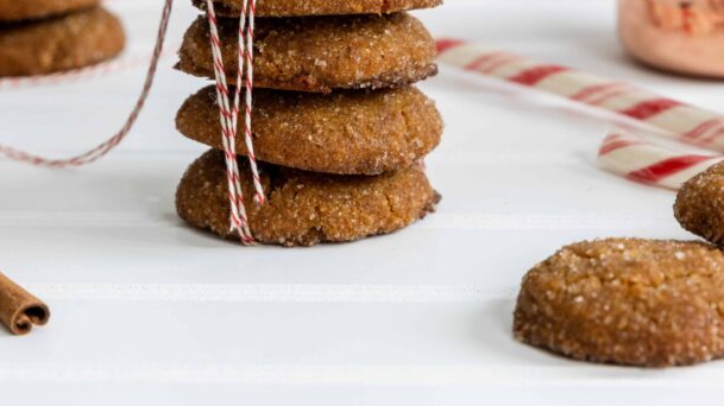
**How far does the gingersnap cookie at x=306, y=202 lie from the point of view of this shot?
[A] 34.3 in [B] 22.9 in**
B

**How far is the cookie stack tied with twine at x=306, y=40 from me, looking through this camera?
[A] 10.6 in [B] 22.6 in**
B

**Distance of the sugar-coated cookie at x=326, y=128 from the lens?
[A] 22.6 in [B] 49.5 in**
A

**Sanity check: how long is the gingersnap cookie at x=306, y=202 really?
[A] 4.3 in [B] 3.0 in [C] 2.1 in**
C

